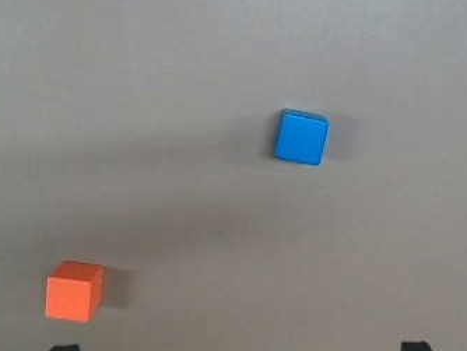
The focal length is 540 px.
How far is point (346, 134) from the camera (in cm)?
62.8
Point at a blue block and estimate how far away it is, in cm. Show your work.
Pixel: (304, 130)
Edge pixels: (297, 161), (307, 113)
Span in the image = sqrt((307 - 297)^2 + (161 - 113)^2) = 49 px
Physical span: about 5.2 cm
Depth = focal length * physical span / span in the image = 540 * 5.2 / 49 = 57.3 cm
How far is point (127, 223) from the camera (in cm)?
64.6
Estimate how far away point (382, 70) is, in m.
0.614
